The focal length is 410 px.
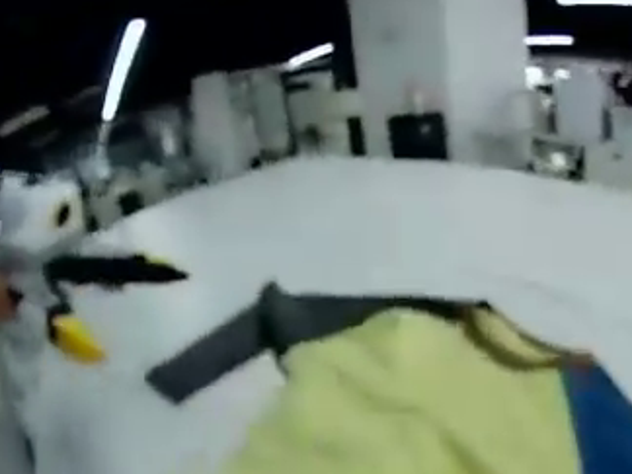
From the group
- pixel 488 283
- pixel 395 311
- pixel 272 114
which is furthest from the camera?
pixel 272 114

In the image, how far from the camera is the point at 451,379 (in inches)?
11.57

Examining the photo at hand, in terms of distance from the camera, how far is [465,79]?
2656 mm

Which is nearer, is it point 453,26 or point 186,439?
point 186,439

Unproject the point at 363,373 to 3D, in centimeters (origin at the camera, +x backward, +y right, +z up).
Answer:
(-30.0, 3.6, -10.5)

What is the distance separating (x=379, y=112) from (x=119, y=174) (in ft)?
12.930

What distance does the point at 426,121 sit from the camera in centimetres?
265.5

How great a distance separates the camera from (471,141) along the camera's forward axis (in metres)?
2.761

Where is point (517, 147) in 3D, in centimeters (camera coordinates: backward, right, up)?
(-292.6, 151.3, 79.7)

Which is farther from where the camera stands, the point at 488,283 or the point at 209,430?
the point at 488,283

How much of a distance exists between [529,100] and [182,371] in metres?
2.633

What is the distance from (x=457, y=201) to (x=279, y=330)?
55.6 cm

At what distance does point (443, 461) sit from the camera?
0.704 feet

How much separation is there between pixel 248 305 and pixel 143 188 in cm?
539.3

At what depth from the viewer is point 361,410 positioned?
0.260m

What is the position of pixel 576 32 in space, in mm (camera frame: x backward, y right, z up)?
(-4378, 3194, 3183)

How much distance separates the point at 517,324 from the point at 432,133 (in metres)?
2.529

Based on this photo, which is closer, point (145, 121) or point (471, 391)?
point (471, 391)

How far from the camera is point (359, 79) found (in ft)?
10.789

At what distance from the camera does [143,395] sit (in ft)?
1.233

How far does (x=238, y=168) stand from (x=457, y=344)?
608.6cm

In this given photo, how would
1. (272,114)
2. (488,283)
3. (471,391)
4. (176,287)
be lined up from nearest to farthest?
(471,391) < (488,283) < (176,287) < (272,114)

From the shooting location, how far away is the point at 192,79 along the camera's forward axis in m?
5.691
